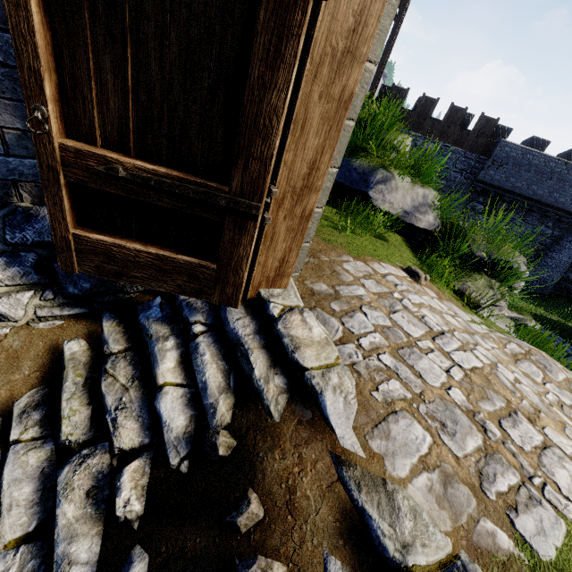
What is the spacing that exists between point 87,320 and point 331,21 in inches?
110

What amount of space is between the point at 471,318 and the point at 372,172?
114 inches

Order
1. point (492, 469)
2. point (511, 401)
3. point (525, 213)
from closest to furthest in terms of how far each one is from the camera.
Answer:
1. point (492, 469)
2. point (511, 401)
3. point (525, 213)

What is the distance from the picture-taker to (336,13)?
1.51m

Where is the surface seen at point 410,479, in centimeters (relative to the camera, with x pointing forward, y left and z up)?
(169, -74, -115)

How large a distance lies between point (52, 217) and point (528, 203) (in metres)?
26.1

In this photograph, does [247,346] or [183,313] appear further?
[183,313]

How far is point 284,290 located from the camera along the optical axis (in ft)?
8.83

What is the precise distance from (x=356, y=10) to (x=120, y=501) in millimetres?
3051

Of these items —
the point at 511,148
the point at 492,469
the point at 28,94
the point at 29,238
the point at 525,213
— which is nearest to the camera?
the point at 28,94

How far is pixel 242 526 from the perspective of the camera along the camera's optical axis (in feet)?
4.78

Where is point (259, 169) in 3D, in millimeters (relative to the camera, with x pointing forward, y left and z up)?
(1670, 154, 681)

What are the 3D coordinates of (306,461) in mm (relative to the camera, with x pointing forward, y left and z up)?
(1646, -116, -1010)

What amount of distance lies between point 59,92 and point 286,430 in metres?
2.33

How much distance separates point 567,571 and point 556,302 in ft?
79.9

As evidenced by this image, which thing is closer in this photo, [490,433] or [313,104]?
[313,104]

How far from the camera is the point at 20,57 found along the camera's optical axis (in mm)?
1394

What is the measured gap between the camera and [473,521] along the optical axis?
5.24ft

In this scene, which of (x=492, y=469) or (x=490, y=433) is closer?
(x=492, y=469)

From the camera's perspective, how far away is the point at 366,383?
85.5 inches

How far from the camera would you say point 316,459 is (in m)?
1.66

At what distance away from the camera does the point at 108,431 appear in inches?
80.5

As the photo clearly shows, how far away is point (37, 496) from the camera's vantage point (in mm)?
1784
